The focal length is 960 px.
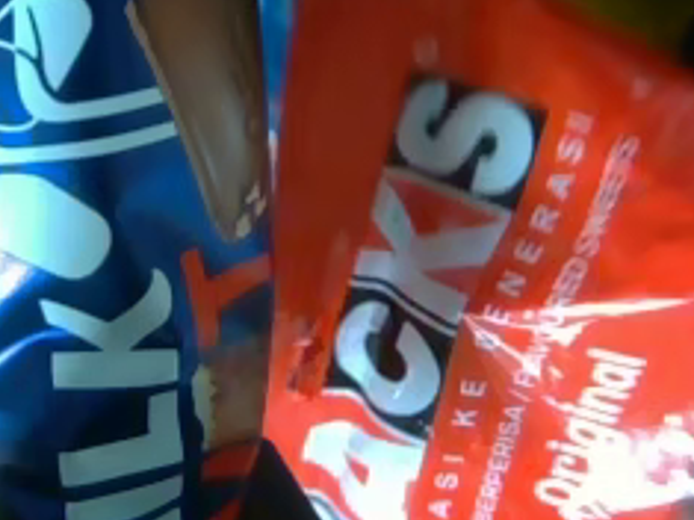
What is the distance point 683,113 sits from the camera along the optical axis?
0.132 m

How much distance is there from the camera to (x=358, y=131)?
0.140 metres

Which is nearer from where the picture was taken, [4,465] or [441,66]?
[4,465]

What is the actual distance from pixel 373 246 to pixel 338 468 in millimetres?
35

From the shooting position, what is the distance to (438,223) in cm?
14.0

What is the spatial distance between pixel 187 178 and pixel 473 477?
0.091m

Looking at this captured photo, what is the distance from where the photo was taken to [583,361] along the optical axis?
139 millimetres

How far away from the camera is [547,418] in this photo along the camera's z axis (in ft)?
0.469

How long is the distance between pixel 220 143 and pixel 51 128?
1.2 cm

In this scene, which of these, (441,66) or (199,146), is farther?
(441,66)

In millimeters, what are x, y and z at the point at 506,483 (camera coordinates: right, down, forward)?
(21, 31, 147)

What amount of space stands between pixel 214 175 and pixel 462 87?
0.074m

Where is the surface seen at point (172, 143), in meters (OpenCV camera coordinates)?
(-0.012, -0.008, 0.067)

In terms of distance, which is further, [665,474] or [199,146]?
[665,474]

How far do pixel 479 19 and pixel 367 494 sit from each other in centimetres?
7.1

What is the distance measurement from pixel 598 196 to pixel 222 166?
0.249 feet

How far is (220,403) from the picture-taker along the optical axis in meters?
0.075

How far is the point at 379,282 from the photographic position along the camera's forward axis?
144 mm

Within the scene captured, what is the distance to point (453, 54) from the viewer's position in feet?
0.451

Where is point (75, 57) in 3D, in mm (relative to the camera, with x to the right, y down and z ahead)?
(-18, -14, 63)

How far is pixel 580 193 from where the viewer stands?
0.442ft
